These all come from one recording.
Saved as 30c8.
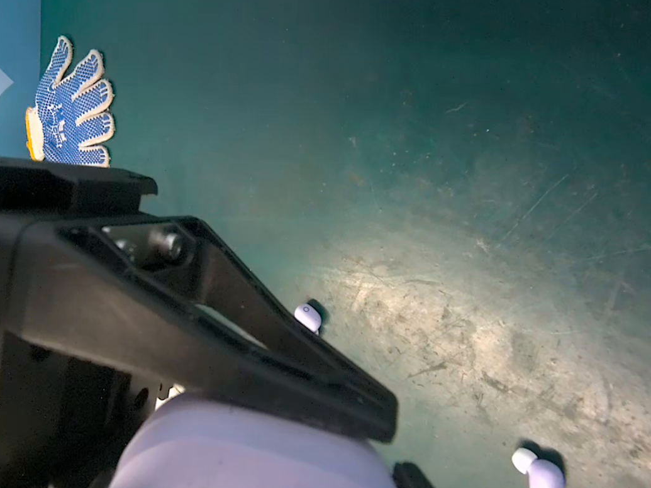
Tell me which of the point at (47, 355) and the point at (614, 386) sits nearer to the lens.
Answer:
The point at (47, 355)
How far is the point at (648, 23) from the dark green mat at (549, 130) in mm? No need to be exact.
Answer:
51 mm
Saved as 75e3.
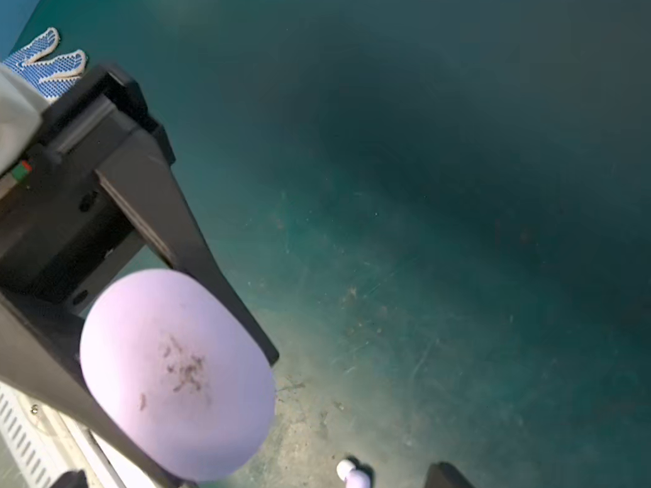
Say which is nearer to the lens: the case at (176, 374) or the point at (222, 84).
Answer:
The case at (176, 374)
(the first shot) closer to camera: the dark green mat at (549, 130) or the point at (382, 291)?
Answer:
The dark green mat at (549, 130)
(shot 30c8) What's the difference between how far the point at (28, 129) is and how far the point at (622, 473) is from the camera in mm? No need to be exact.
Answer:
289 mm
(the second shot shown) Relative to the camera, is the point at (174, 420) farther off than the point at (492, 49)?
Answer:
No
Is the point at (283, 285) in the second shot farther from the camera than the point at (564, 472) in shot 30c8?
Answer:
Yes
